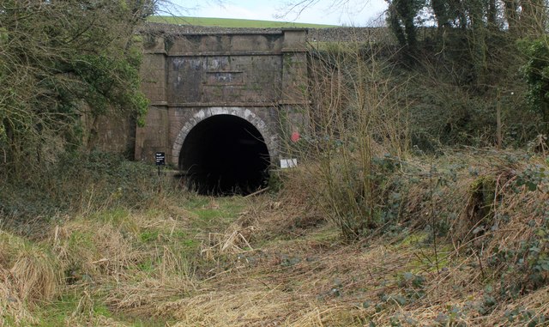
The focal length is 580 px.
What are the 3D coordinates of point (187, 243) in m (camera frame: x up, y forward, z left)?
(-1.30, 9.41, 1.41)

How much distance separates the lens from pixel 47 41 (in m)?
9.86

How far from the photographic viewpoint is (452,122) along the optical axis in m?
16.8

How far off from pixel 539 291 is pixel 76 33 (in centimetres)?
979

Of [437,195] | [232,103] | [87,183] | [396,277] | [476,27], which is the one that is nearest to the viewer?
[396,277]

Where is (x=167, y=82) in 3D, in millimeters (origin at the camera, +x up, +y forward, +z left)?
(2871, 20641, 3803)

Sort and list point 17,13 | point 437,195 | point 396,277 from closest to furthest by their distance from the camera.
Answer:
point 396,277, point 437,195, point 17,13

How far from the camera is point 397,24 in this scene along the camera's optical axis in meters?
19.6

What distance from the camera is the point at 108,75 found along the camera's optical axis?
12891 millimetres

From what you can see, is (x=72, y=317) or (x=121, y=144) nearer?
(x=72, y=317)

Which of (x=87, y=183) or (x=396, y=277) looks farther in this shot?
(x=87, y=183)

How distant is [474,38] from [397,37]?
3.17 meters

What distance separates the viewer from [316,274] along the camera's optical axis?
254 inches

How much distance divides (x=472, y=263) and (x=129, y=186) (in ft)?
33.7

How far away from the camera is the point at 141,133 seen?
20.2m

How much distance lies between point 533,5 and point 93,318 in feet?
34.5

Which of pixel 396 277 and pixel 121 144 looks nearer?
pixel 396 277

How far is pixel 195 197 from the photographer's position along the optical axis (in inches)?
635

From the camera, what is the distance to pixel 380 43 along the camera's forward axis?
11469mm

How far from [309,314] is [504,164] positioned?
2.52m

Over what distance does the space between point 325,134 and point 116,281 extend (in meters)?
3.31

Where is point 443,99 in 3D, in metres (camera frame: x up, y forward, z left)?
(1.89, 17.25, -5.04)

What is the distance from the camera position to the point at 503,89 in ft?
51.8
